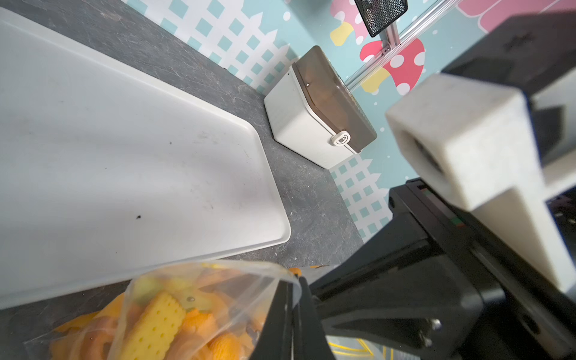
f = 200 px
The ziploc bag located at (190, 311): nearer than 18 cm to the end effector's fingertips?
Yes
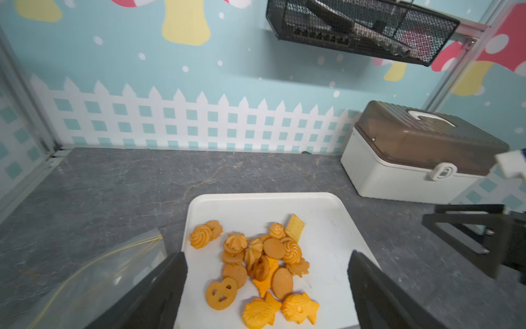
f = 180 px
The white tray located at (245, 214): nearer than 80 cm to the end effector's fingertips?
Yes
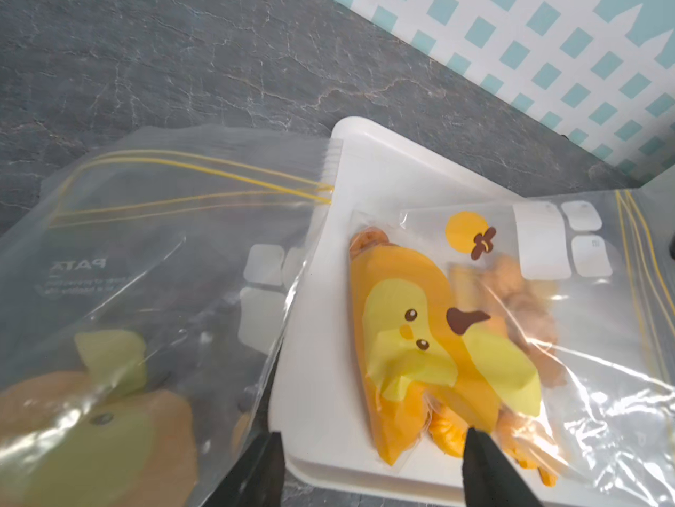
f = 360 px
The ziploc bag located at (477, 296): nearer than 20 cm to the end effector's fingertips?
Yes
